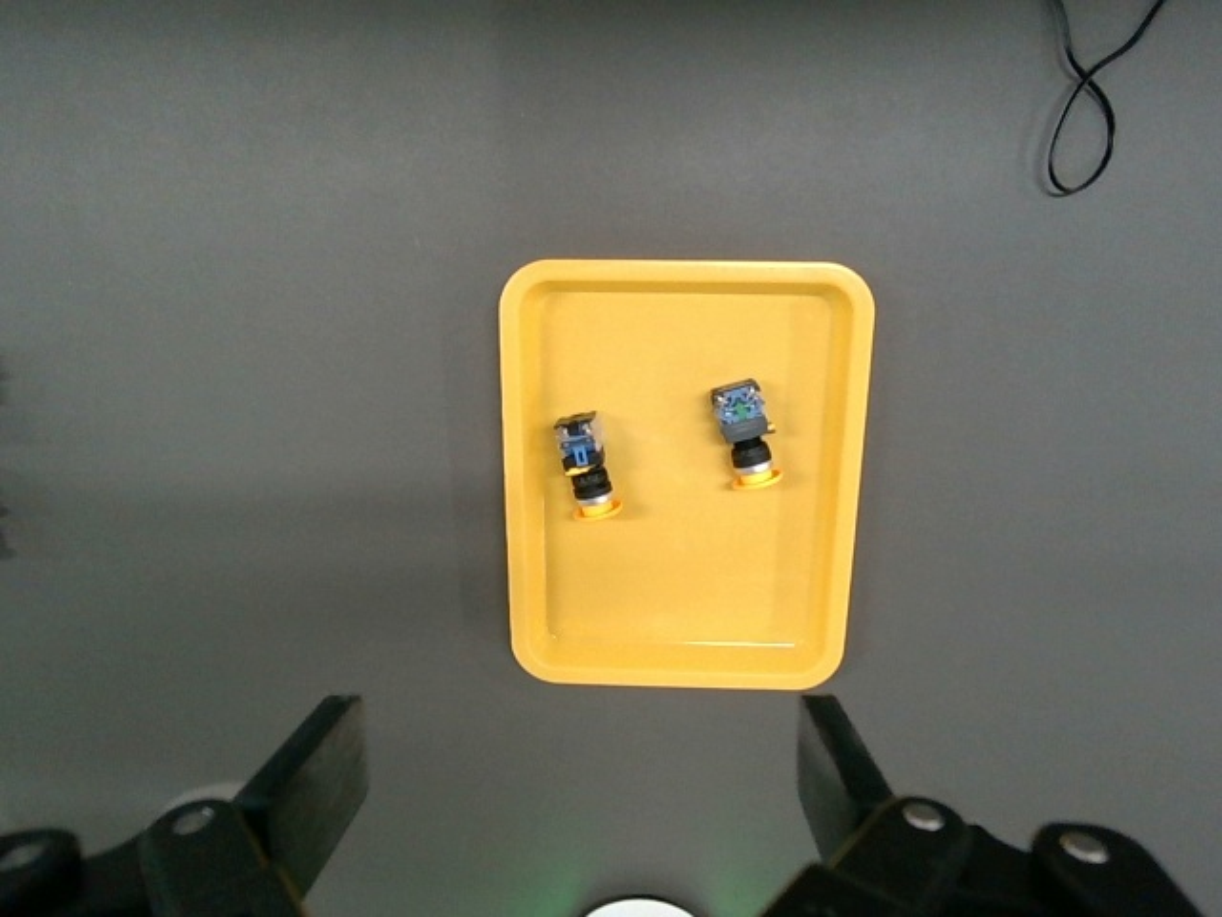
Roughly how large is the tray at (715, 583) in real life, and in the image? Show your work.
Real size ≈ 33.2 cm
Edges: (678, 684), (688, 262)
Apparent size = √((688 - 678)² + (684 - 262)²) = 422 px
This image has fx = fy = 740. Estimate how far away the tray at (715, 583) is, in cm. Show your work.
Depth = focal length × real size / apparent size = 740 × 33.2 / 422 = 58.2 cm
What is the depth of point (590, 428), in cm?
54.1
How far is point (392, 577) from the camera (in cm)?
61.6
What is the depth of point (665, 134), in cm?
51.6
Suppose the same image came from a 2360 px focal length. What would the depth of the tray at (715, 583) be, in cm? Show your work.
Depth = focal length × real size / apparent size = 2360 × 33.2 / 422 = 185.7 cm
